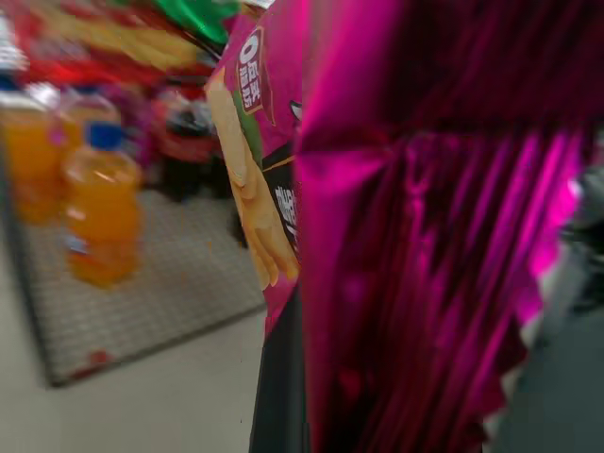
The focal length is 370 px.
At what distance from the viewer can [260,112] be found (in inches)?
4.32

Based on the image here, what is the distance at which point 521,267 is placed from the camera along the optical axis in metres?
0.04

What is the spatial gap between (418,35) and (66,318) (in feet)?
1.16

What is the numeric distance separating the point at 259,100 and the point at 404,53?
6.7 centimetres

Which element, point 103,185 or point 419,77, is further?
point 103,185

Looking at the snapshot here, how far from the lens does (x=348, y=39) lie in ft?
0.16

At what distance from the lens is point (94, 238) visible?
0.33 metres

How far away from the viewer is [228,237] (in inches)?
18.26

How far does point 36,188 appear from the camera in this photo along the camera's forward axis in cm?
36.6

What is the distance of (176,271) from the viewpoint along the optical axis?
391 mm

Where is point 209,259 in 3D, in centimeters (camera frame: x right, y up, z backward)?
(-10.5, -3.5, -42.2)

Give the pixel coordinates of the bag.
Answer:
[405,236]

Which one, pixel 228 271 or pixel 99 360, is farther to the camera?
pixel 228 271

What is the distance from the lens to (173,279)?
380 millimetres

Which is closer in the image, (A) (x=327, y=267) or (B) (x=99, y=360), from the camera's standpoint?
(A) (x=327, y=267)

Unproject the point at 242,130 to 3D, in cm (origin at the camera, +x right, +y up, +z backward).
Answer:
(-1.9, 3.2, -12.1)

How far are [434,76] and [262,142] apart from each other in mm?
68

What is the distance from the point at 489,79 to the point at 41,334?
351 millimetres
